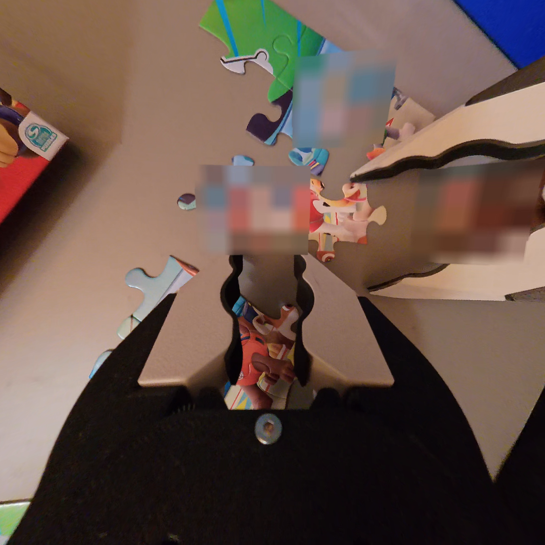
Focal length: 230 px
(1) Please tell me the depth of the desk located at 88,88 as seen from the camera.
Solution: The depth of the desk located at 88,88 is 140 mm.
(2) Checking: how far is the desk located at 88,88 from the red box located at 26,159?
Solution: A string stretched from the desk located at 88,88 to the red box located at 26,159 would measure 65 mm.
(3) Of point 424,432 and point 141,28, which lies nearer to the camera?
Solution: Of point 424,432 and point 141,28, the lower depth value goes to point 424,432.
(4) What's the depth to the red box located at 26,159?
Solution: In camera coordinates, the red box located at 26,159 has a depth of 111 mm.
